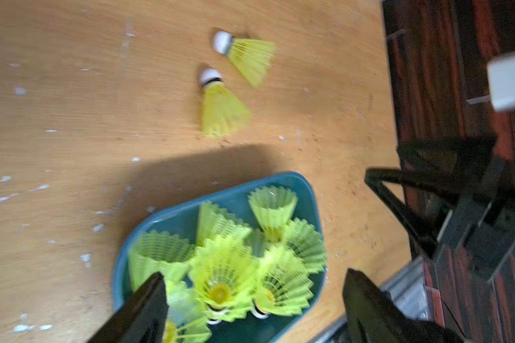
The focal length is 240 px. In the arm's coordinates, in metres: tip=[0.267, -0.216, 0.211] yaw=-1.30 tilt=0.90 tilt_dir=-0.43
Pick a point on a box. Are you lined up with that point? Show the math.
Box: at (131, 245)
Spot straight below the gripper: (128, 226)
Offset right in the picture ≈ -0.011 m
Offset up in the picture ≈ -0.007 m
Picture right, in the arm's axes = (cos(yaw), sin(yaw)) = (cos(-1.30), sin(-1.30)) = (0.267, -0.964)
Picture up, in the arm's axes = (-sin(yaw), cos(yaw)) = (0.964, 0.267)
Move = offset right * picture right + offset up * picture up = -0.011 * (0.267, -0.964) + (-0.007) * (0.964, 0.267) = (-0.010, 0.009) m
Target = tip + move = (0.267, -0.216) + (-0.010, 0.009) = (0.257, -0.207) m
Distance to move = sqrt((-0.010)^2 + 0.009^2) = 0.013 m
Lined up (within 0.02 m)? 0.013 < 0.02, so yes
